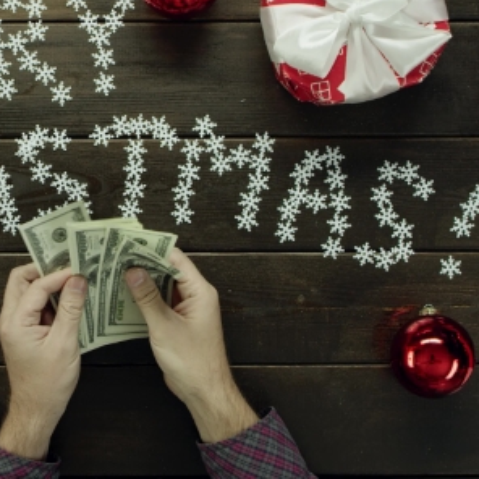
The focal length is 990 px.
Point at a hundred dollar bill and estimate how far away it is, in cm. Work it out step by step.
Position in the image: (89, 264)
Edge pixels: (83, 347), (94, 220)
Span in the image = sqrt((94 - 83)^2 + (347 - 220)^2) = 127 px
Physical span: about 11.9 cm
Depth = focal length * physical span / span in the image = 990 * 11.9 / 127 = 92.8 cm
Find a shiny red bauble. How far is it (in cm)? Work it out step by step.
Position in the image: (432, 355)
Edge pixels: (423, 308), (442, 395)
Span in the image = sqrt((442 - 423)^2 + (395 - 308)^2) = 89 px
Physical span: about 8.7 cm
Depth = focal length * physical span / span in the image = 990 * 8.7 / 89 = 96.8 cm
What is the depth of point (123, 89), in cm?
100.5
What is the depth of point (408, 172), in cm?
100.6
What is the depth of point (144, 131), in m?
1.01
